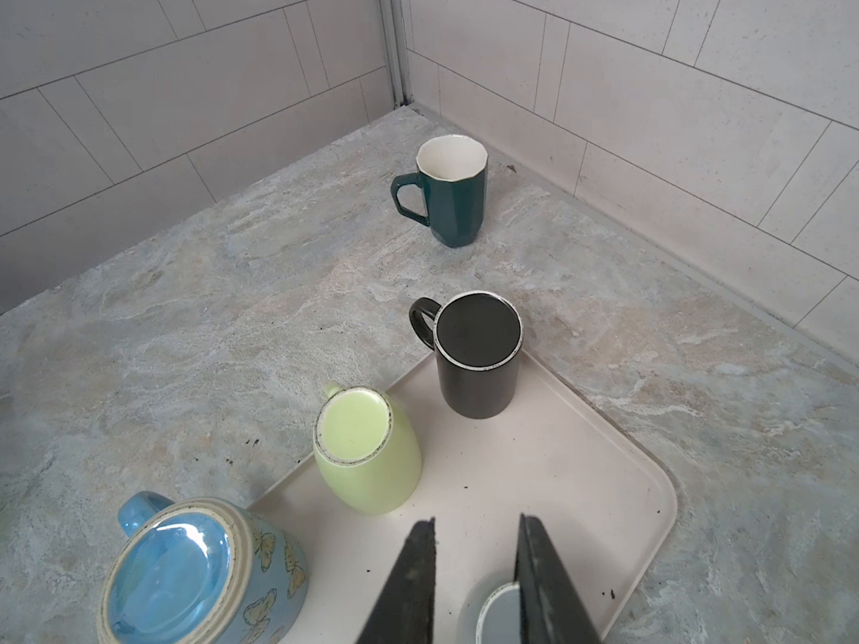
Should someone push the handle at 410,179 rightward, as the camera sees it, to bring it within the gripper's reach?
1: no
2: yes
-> 2
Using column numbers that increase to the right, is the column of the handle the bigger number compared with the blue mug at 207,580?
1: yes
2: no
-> 1
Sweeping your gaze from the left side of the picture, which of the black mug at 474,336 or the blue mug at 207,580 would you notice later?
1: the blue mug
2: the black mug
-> 2
